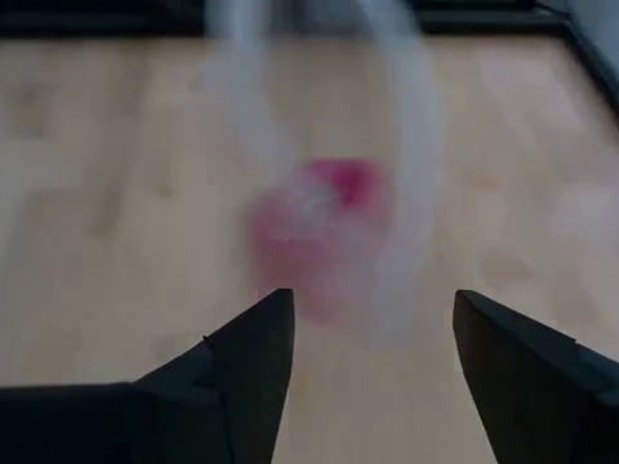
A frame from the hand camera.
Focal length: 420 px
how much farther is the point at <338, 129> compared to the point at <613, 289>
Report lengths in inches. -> About 3.8 in
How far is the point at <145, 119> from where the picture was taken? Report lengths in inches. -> About 17.0 in
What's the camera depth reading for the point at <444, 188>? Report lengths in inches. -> About 15.3 in
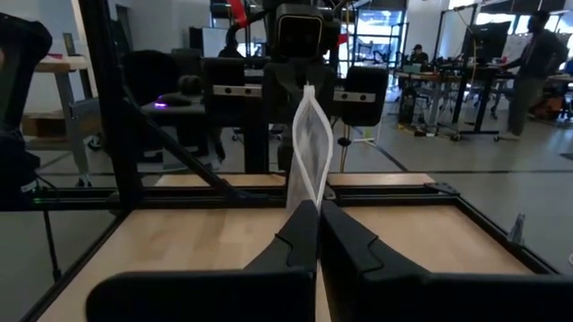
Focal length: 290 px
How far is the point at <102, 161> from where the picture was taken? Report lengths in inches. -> About 106.8 in
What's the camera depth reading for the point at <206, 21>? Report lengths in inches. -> About 190.7 in
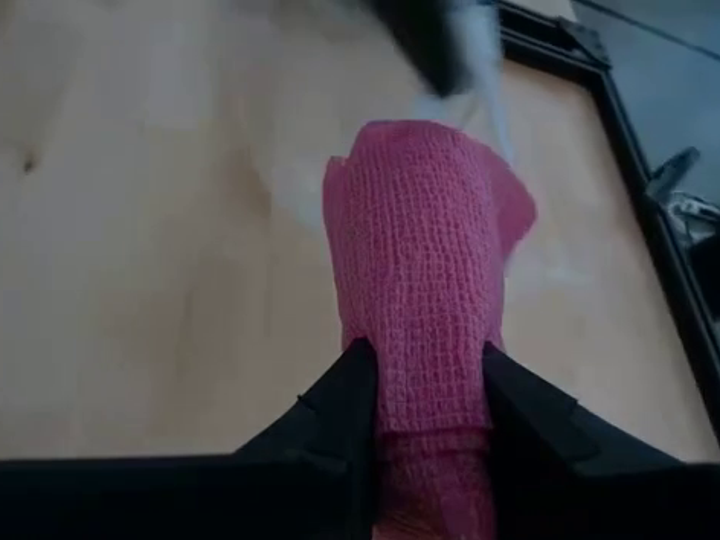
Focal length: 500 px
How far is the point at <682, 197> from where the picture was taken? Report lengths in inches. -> About 80.3 in
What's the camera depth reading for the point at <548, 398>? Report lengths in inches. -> About 2.9 in
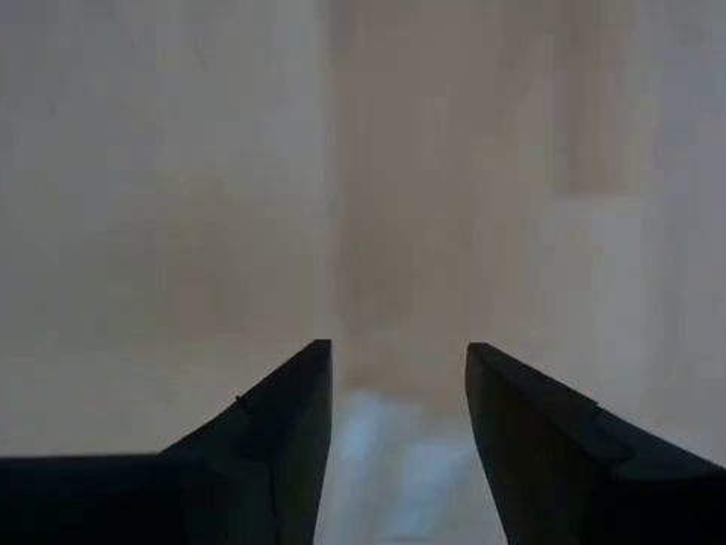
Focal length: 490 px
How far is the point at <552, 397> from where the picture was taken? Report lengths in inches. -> About 3.0 in
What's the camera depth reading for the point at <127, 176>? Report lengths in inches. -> About 6.2 in
